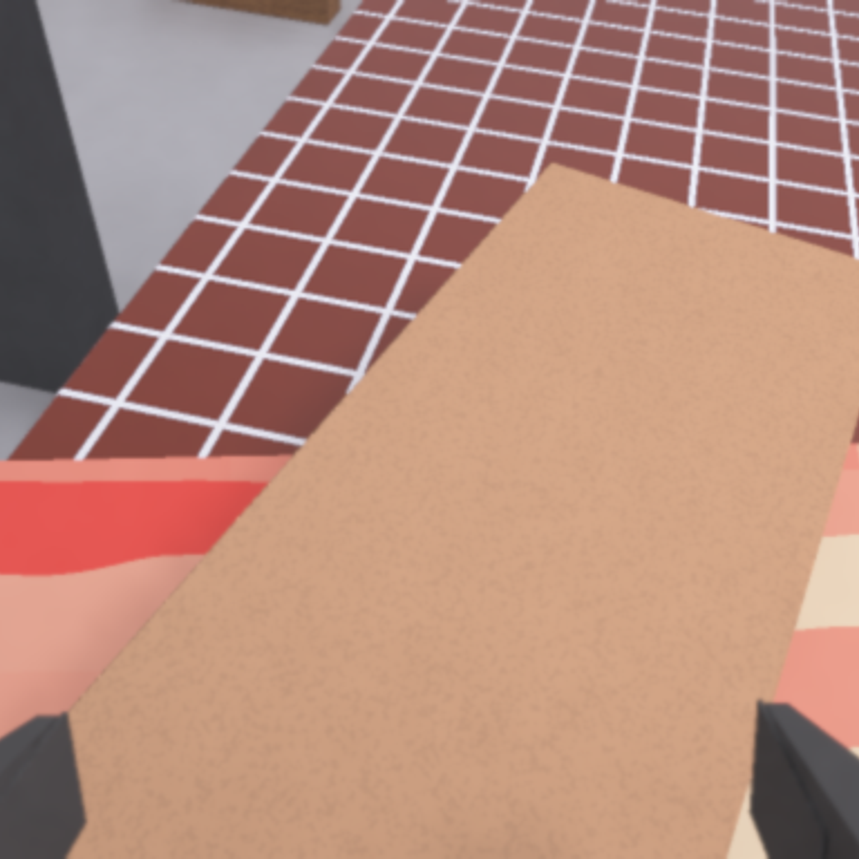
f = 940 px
**vertical gripper-frame offset to pixel (x=300, y=164)?
(A) up by 0.06 m
(B) down by 0.06 m**
A

**How long is a straight line from the fingertips to the box at (x=511, y=562)?
(A) 0.07 m
(B) 0.04 m**
A

**Give the sideways, vertical and forward/back distances from the fingertips to pixel (x=468, y=399). (Unit: m) Roughly is fine.**
right by 0.00 m, up by 0.02 m, forward by 0.11 m

**Robot, how far forward along the gripper's pointing direction is pixel (x=121, y=417) from your fingertips?
(A) 0.13 m
(B) 0.19 m
(C) 0.28 m
(D) 0.09 m**
B

